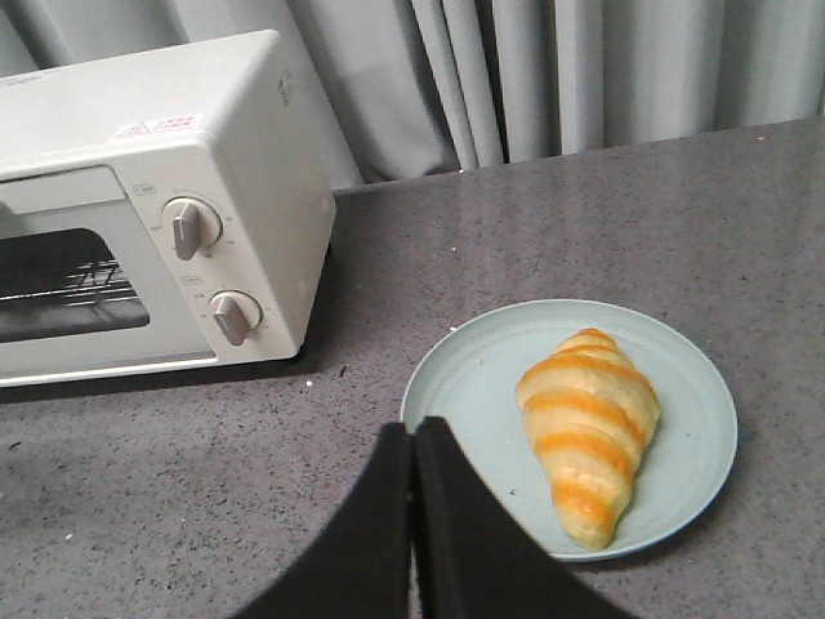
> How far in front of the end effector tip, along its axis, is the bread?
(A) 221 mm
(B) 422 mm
A
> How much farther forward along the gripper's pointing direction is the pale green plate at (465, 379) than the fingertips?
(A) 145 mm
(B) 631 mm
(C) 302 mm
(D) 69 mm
C
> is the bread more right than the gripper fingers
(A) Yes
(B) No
A
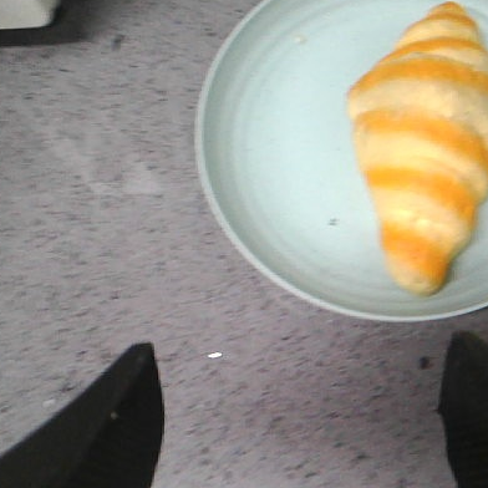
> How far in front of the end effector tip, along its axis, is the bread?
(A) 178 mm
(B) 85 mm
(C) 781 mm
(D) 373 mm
A
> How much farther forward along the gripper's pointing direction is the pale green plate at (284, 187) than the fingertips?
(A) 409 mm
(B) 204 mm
B
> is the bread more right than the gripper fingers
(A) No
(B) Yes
B
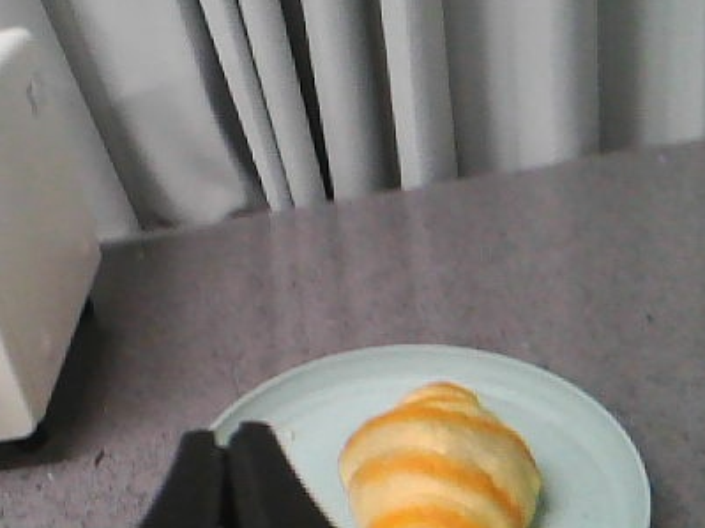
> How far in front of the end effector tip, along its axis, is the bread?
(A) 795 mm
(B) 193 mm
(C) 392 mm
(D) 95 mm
B
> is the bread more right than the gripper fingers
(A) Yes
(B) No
A
